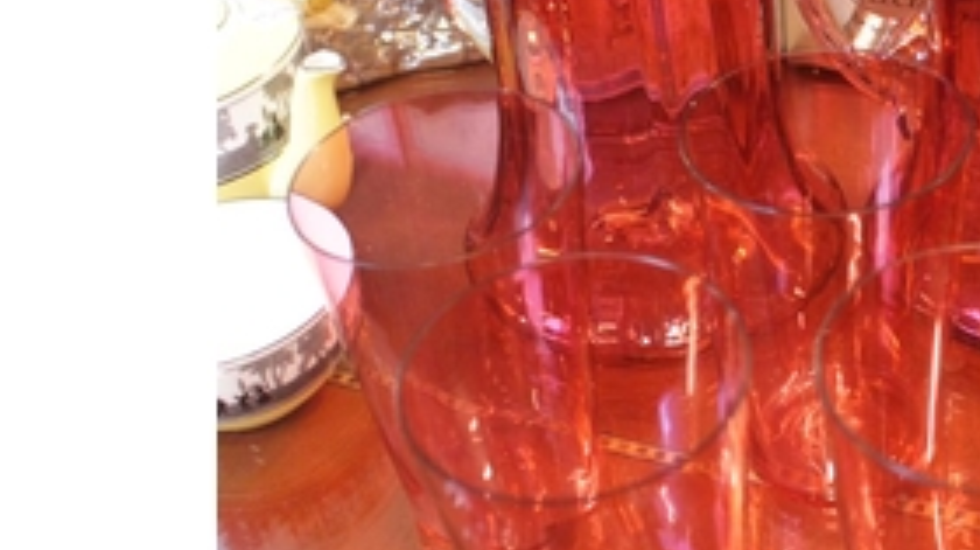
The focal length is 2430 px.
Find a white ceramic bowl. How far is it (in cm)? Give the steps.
Location: (267, 317)
Edge pixels: (260, 201), (271, 418)
Apparent span = sqrt((271 - 260)**2 + (418 - 201)**2) = 217 px
Real span ~ 7.1 cm
Distance from the camera = focal length * real span / apparent span = 2430 * 7.1 / 217 = 79.5 cm
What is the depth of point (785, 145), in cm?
80.9
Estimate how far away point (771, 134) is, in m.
0.804
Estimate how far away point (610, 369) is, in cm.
76.4
